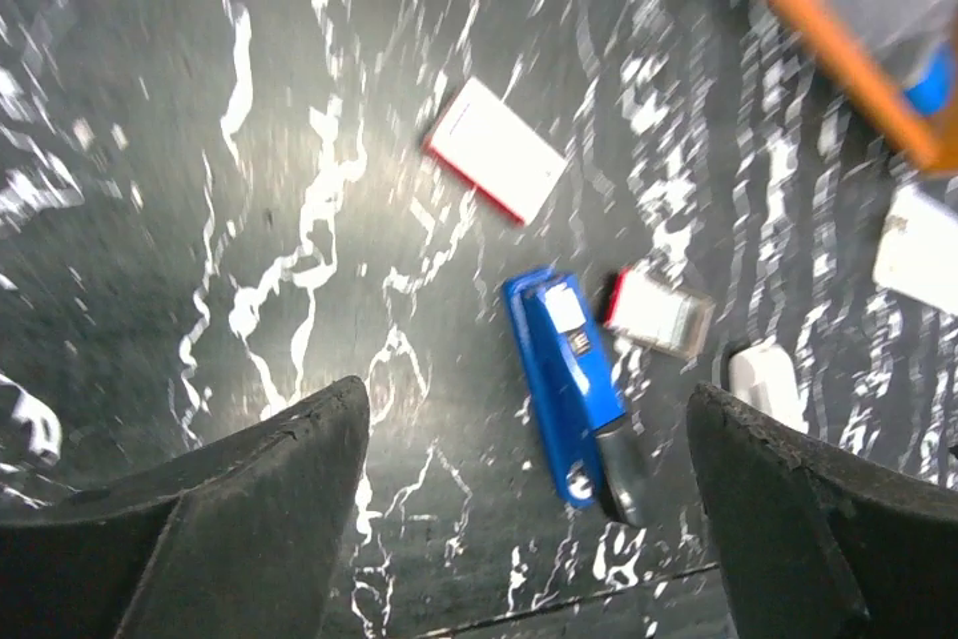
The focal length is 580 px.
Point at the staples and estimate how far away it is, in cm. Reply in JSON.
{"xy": [657, 310], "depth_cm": 37.5}
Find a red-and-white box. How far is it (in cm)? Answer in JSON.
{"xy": [494, 147], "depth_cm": 29.5}
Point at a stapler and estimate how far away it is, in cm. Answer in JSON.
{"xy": [574, 386], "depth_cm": 30.6}
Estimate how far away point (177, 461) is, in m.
0.092
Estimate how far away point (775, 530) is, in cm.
9.6
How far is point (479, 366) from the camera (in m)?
0.325
